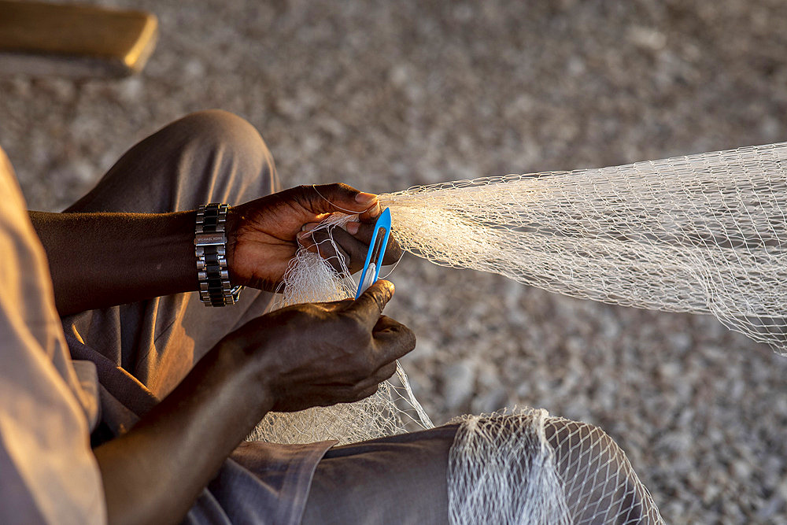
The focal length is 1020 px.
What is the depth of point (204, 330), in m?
0.835
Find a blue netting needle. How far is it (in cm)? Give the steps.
Location: (375, 252)
Endpoints: (356, 298), (388, 208)
Size in pixels = √((388 - 356)² + (298 - 208)²) = 96 px
True size ≈ 7.2 cm
Distance = focal length · true size / size in pixels = 1020 · 7.2 / 96 = 76.5 cm
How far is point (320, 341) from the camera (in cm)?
64.6
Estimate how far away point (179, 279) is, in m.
0.765
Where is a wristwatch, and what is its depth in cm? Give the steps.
Location: (213, 256)
Endpoints: (208, 204), (218, 305)
Size in pixels = √((218 - 208)² + (305 - 204)²) = 101 px
True size ≈ 7.7 cm
Distance = focal length · true size / size in pixels = 1020 · 7.7 / 101 = 77.8 cm
